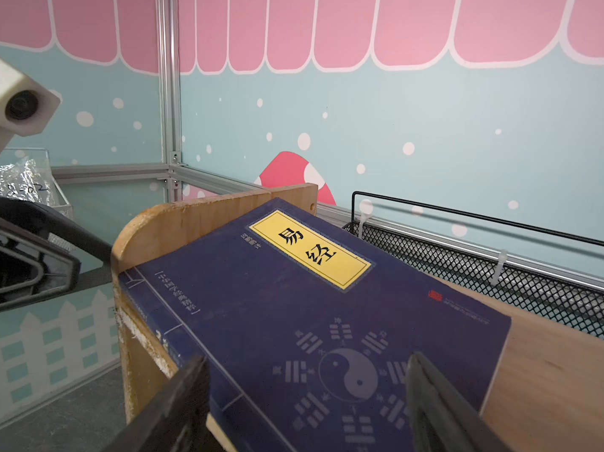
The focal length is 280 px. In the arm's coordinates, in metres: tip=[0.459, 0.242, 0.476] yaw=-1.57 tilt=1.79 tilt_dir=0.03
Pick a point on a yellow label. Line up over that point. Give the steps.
Yellow label: at (310, 249)
Where the gripper would land: (294, 447)
Error right in the image ≈ 0.006 m
Error up in the image ≈ 0.112 m
Image right, in the arm's axes = (cos(yaw), sin(yaw)) = (cos(-1.57), sin(-1.57)) = (0.001, -1.000)
Image up, in the arm's axes = (-sin(yaw), cos(yaw)) = (1.000, 0.001)
Move = error right · image right + error up · image up = 0.006 · (0.001, -1.000) + 0.112 · (1.000, 0.001) = (0.112, -0.006) m
Target = tip + move = (0.459, 0.242) + (0.112, -0.006) = (0.571, 0.236) m
Length of the move = √(0.112² + (-0.006)²) = 0.112 m
Lined up already (within 0.02 m)? 0.112 ≥ 0.02, so no
